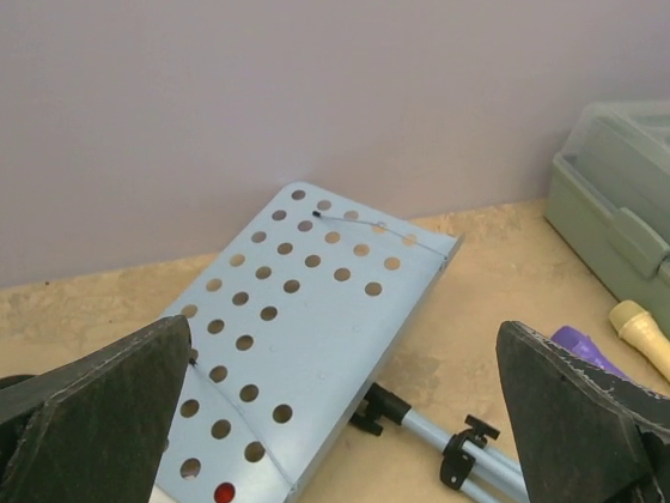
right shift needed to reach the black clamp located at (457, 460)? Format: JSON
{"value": true}

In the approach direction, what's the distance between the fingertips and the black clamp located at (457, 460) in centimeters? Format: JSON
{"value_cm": 9.7}

